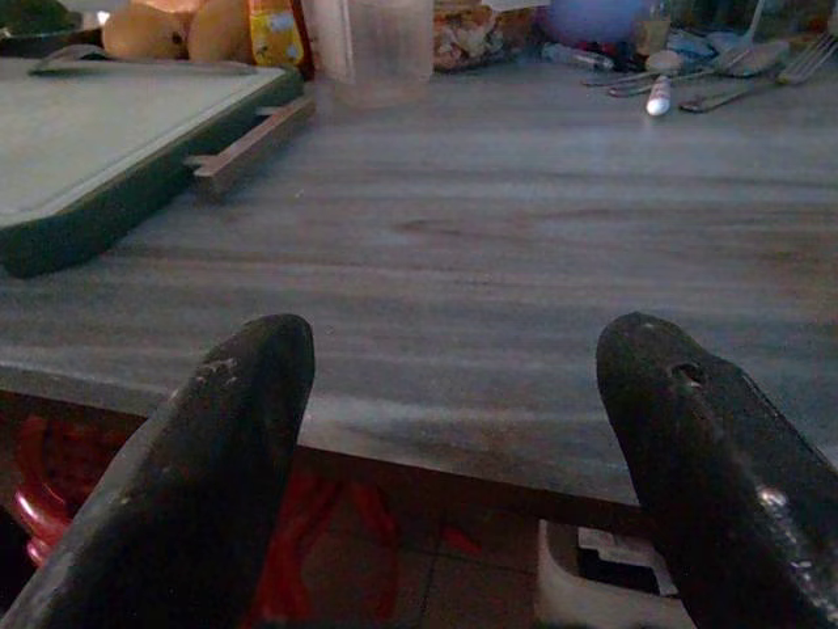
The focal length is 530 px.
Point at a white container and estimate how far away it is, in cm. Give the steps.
Pixel: (376, 42)
Edge pixels: (321, 53), (432, 53)
Size in the image = 432 - 321 = 111 px
Real size ≈ 8.3 cm
Depth = focal length * real size / size in the image = 530 * 8.3 / 111 = 39.6 cm
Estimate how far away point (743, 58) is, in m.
0.46
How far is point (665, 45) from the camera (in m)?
0.49
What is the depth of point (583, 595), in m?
0.63
